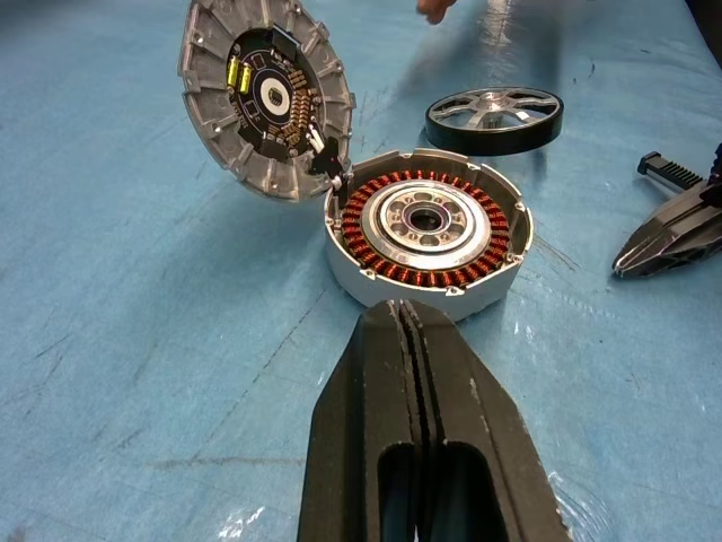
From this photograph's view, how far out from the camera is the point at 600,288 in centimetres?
23.9

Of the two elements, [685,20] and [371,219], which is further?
[685,20]

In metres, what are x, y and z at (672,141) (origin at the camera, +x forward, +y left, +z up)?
(0.334, -0.238, 0.100)

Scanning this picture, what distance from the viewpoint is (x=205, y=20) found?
16.9 cm

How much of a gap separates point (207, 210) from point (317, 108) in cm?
9.0

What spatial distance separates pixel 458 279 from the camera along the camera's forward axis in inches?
7.74

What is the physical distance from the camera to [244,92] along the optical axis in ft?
0.61

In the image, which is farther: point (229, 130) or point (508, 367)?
point (508, 367)

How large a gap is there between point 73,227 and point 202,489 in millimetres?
164

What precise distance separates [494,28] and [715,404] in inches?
15.22

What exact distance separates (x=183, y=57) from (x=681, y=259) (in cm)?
25.9

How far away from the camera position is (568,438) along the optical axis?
0.19m

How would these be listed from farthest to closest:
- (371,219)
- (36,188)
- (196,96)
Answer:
(36,188) → (371,219) → (196,96)

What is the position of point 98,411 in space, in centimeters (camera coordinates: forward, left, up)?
(18.4, 11.0, -5.8)

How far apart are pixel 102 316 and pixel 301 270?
0.10 metres

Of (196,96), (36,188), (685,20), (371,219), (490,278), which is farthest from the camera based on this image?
(685,20)

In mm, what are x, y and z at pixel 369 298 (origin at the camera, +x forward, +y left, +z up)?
(202, -4, -12)

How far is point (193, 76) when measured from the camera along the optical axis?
0.16 m

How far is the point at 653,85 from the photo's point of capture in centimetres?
38.9

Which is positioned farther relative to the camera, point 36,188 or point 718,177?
point 36,188

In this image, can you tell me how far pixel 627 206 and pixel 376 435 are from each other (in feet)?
0.94

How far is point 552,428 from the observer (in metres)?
0.19

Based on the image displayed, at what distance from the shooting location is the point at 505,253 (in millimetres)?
210
